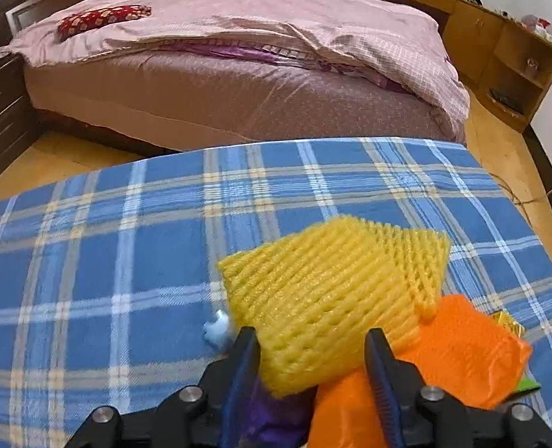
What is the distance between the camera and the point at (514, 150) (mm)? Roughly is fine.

1532 millimetres

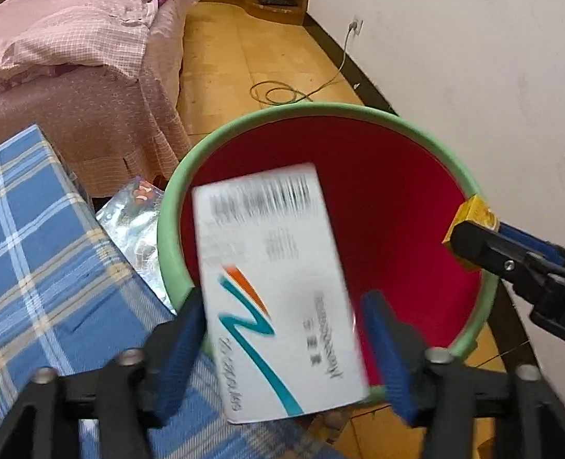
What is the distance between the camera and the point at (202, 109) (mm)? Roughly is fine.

1242 millimetres

